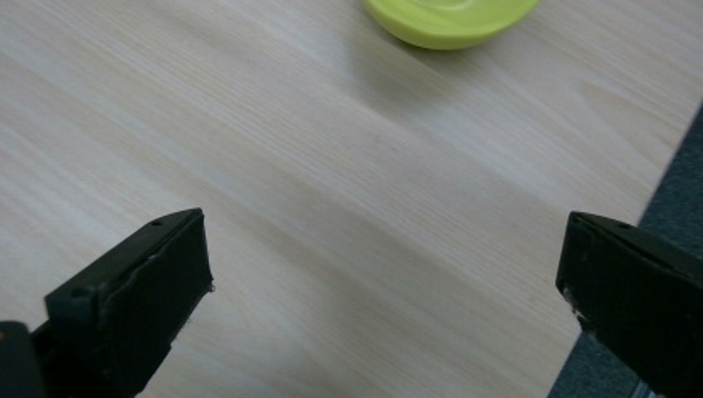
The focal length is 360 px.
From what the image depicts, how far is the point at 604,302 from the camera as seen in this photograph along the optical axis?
75 mm

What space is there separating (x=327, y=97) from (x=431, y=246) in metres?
0.09

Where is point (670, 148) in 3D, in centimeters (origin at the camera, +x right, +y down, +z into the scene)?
(16.2, -2.6, 18.2)

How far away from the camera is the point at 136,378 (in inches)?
2.50

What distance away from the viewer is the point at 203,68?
181 mm

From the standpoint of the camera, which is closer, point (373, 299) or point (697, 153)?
point (373, 299)

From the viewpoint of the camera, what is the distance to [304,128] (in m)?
0.18

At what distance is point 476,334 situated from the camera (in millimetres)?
169

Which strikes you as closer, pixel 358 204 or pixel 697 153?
pixel 358 204

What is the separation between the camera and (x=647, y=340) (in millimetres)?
65

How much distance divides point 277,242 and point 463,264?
0.09m

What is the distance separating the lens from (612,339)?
7.3 cm

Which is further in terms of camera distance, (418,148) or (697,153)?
(697,153)

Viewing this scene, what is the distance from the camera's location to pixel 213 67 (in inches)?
7.12

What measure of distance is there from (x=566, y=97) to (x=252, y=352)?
20.0 cm

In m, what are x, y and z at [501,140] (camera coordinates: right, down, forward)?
(0.075, -0.029, 0.180)

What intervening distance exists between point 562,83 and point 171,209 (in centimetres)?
20.6
